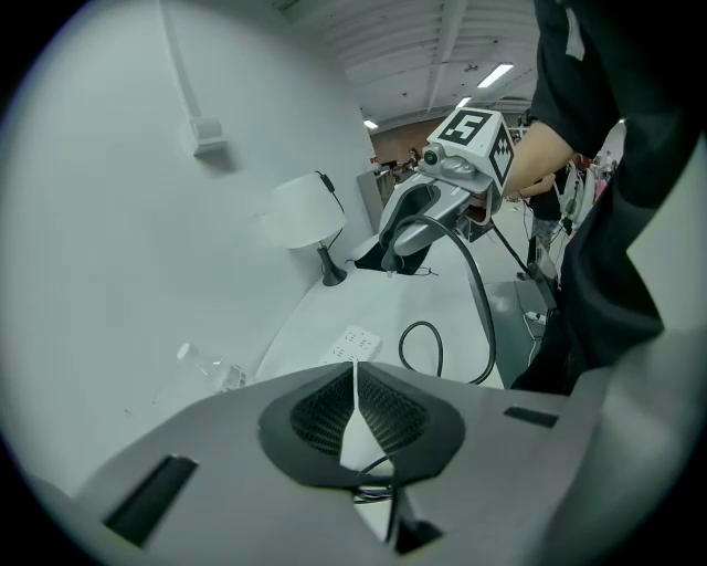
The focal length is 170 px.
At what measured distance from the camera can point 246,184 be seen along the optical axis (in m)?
0.385

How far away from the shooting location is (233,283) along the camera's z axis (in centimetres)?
36.1

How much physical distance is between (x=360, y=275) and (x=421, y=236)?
0.422 m

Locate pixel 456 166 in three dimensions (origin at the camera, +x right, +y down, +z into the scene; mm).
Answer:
(111, -127, 142)

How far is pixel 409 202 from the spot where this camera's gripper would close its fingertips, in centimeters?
18.9

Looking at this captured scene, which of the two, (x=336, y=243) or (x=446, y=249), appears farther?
(x=336, y=243)

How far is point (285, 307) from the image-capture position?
51.1 centimetres

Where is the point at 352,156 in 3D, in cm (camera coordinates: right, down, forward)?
(-1.2, -95.3, 107.8)

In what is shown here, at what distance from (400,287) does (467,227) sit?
0.289 m

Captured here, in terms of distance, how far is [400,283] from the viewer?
1.589 ft

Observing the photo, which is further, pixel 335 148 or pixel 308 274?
pixel 335 148

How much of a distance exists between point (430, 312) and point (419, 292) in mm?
75

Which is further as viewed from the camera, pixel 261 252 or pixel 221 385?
pixel 261 252

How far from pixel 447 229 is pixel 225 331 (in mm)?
470

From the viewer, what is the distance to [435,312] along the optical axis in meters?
0.366

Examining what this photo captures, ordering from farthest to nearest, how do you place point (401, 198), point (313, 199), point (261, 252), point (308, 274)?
point (308, 274) > point (261, 252) > point (313, 199) > point (401, 198)

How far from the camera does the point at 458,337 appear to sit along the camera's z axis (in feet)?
0.980

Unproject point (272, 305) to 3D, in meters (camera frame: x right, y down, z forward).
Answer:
(-0.246, 0.068, 0.466)

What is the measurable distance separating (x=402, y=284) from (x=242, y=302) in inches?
17.38

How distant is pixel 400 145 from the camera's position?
14.311 ft

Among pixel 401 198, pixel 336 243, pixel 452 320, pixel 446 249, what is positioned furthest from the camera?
pixel 336 243

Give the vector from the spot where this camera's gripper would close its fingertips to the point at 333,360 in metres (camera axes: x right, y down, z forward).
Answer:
(-0.052, 0.107, 0.212)

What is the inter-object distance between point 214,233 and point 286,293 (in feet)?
0.903

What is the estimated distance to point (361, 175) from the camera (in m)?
1.089

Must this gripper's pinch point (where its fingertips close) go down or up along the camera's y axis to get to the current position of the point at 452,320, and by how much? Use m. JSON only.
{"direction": "down", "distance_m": 0.029}

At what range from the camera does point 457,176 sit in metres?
0.148

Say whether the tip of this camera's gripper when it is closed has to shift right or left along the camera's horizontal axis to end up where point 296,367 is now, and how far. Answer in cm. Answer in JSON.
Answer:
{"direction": "left", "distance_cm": 14.7}
